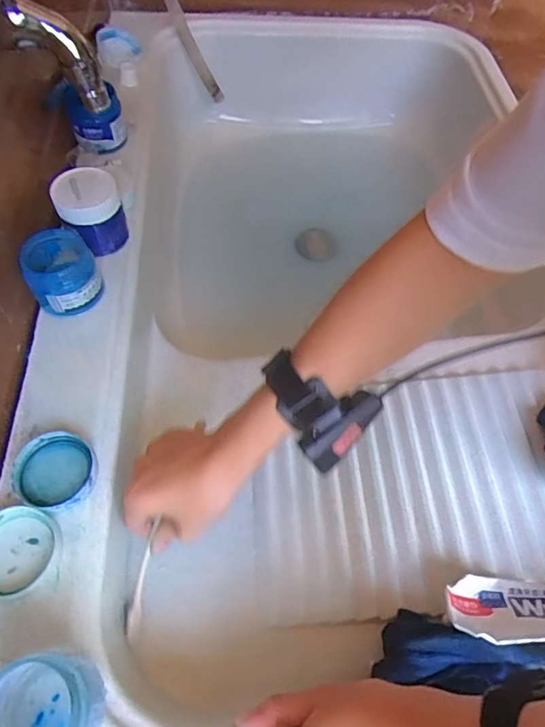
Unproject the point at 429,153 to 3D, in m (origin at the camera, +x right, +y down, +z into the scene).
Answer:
(0.295, -0.395, 0.899)

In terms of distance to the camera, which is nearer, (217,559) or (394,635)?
(394,635)

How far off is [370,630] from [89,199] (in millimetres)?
422

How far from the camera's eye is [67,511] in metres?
0.336

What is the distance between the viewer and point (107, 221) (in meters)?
0.431

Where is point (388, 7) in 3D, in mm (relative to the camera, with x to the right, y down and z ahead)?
(191, -586, 784)

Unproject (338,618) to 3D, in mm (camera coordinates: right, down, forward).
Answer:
(51, 196, 366)

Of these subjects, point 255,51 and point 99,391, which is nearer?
point 99,391

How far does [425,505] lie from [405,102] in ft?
2.413

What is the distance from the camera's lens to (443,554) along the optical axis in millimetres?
381

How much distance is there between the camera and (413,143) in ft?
2.893

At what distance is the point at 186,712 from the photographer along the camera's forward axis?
338 mm

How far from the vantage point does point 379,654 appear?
0.352m

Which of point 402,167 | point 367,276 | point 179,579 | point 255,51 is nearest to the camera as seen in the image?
point 367,276

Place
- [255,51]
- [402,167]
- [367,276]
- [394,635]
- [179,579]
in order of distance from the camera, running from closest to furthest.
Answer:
[367,276] < [394,635] < [179,579] < [255,51] < [402,167]

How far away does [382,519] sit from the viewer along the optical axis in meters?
0.400

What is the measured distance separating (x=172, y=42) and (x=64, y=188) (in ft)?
1.478

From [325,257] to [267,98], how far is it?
0.992 ft

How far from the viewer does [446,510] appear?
0.398 m

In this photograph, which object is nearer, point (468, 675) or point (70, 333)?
point (468, 675)

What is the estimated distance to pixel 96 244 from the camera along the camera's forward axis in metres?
0.447

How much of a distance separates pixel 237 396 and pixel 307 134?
0.584 meters

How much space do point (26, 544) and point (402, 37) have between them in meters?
0.868
